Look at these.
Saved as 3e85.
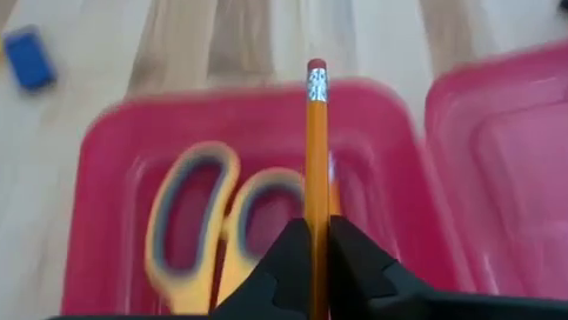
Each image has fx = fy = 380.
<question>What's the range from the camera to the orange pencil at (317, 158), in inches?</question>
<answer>4.2 inches</answer>
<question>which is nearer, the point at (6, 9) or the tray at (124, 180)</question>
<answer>The tray at (124, 180)</answer>
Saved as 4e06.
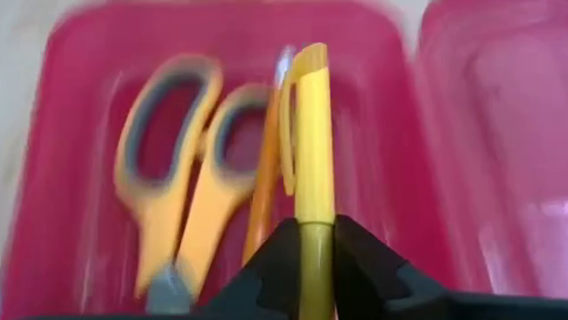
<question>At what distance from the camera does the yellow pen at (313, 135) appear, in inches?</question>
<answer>4.1 inches</answer>
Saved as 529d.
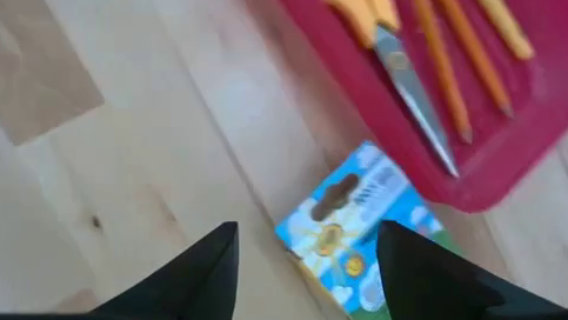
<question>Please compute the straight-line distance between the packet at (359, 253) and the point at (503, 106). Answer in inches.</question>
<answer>5.5 inches</answer>
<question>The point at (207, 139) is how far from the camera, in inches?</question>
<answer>7.9 inches</answer>
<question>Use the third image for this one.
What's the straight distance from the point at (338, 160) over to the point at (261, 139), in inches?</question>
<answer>1.9 inches</answer>
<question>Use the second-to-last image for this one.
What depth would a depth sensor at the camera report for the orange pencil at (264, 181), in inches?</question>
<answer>5.6 inches</answer>
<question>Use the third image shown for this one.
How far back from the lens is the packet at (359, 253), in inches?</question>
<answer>7.7 inches</answer>
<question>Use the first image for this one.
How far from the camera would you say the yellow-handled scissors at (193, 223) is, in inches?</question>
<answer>6.9 inches</answer>
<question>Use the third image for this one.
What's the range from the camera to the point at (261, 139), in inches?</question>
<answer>8.3 inches</answer>
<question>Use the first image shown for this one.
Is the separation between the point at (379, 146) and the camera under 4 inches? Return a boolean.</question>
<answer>False</answer>
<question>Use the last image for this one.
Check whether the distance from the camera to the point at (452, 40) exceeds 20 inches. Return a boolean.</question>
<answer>False</answer>
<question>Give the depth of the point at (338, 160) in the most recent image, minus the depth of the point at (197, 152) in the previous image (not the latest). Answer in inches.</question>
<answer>2.4 inches</answer>
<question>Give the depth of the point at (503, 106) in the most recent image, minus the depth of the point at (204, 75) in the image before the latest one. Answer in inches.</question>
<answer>2.8 inches</answer>
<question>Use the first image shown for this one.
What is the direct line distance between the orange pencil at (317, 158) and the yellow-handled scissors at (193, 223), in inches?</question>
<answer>3.5 inches</answer>
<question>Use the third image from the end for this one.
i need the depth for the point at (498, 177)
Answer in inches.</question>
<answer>6.9 inches</answer>
